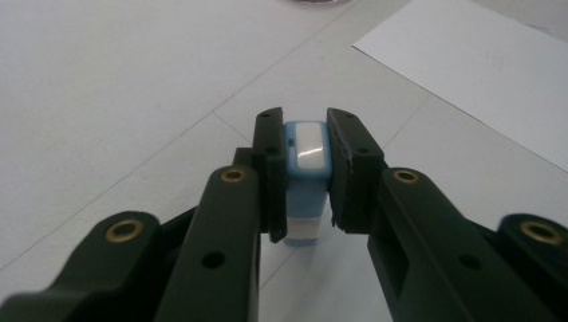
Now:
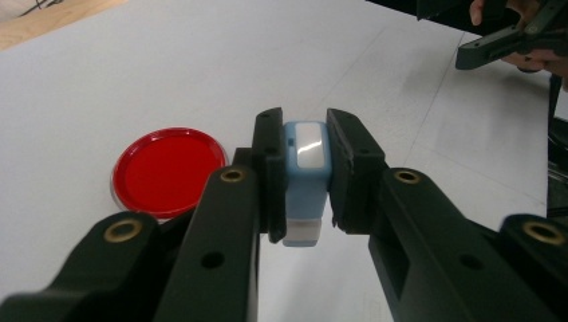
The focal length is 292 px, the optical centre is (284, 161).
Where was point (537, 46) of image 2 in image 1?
out of view
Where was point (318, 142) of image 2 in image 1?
moved
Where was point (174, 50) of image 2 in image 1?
out of view
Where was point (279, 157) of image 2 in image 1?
on the gripper
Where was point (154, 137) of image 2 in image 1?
out of view
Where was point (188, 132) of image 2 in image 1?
out of view
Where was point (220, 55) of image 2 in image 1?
out of view
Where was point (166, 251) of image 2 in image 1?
on the gripper
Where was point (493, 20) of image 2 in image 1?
out of view
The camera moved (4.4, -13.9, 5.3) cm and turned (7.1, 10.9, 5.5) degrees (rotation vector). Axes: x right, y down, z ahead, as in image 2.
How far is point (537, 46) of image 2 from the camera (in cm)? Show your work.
Same point in image 1: out of view, so can't triangulate
Depth ≈ 21.5 cm
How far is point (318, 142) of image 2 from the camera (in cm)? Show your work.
Same point in image 1: it moved, so can't triangulate
Depth ≈ 10.2 cm
